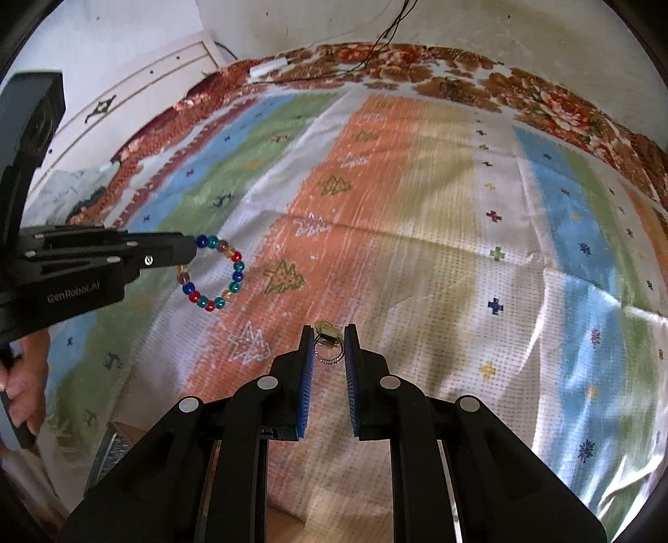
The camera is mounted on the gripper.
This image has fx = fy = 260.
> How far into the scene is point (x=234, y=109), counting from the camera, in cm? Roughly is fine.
53
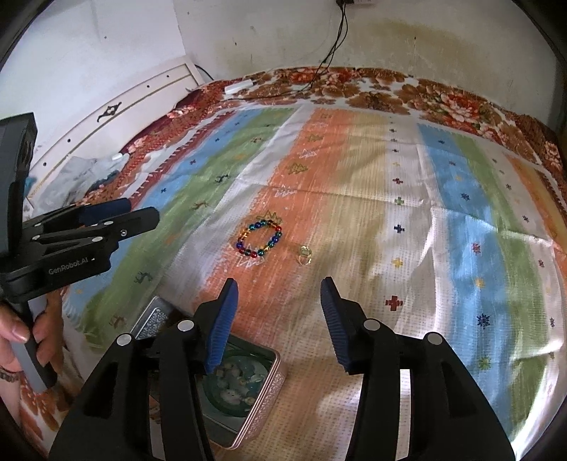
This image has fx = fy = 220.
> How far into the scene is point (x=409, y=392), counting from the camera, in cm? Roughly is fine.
14
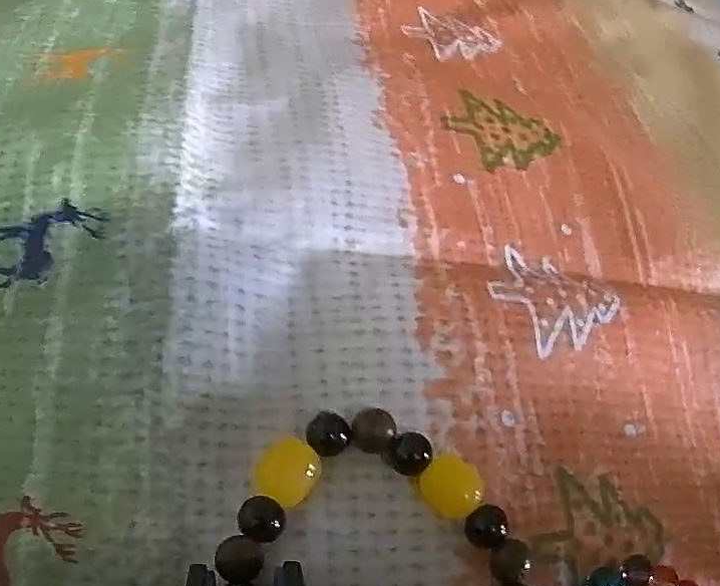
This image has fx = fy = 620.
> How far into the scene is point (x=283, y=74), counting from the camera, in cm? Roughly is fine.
20
